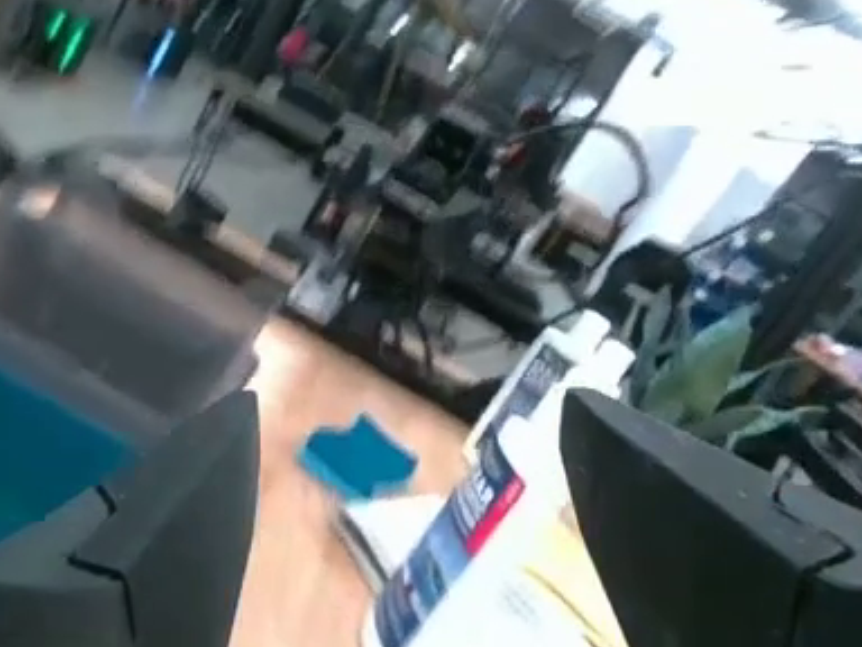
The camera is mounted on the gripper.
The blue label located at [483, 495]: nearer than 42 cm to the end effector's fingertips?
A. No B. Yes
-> B
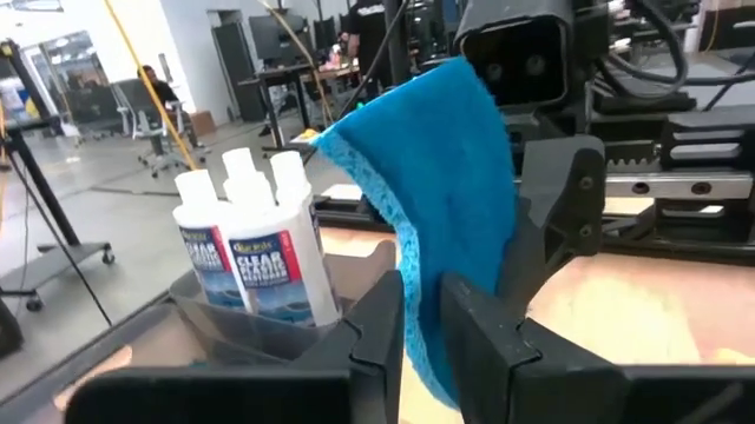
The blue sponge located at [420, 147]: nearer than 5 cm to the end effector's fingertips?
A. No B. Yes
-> B
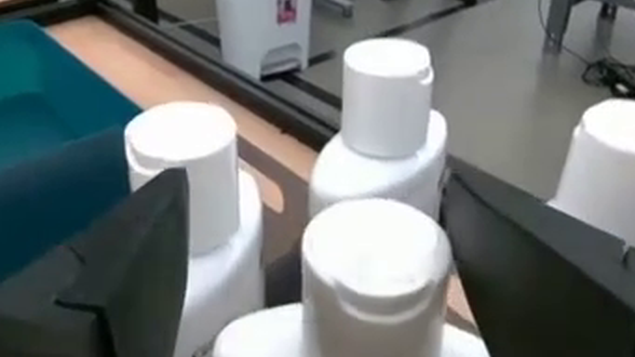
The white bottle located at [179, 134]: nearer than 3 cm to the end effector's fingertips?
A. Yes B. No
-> B
